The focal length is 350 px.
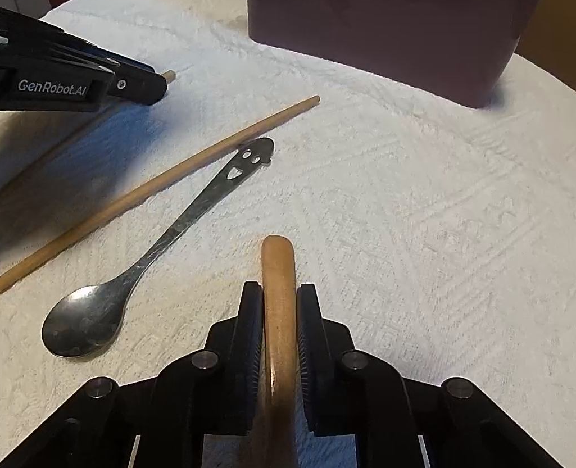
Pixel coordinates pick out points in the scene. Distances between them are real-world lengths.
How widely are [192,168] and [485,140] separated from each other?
17.3cm

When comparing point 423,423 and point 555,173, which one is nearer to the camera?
point 423,423

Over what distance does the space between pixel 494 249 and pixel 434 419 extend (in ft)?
0.369

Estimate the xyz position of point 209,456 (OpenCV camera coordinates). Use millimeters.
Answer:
(-26, 78, 101)

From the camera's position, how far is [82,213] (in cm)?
14.2

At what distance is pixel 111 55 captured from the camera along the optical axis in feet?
0.475

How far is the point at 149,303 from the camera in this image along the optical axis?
0.126 m

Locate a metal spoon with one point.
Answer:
(141, 270)

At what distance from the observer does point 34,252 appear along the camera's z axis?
5.06 inches

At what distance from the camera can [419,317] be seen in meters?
0.132

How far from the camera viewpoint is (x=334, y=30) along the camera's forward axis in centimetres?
19.0

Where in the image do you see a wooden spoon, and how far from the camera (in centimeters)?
[278, 270], 13.1 centimeters

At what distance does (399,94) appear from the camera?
0.652 feet

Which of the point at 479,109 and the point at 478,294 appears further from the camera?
the point at 479,109

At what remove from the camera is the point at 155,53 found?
0.206 metres

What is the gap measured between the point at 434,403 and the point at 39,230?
0.561 feet

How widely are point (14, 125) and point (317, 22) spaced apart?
0.697ft

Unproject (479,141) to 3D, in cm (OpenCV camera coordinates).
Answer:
(11.8, -5.4, 18.4)

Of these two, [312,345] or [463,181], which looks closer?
[312,345]
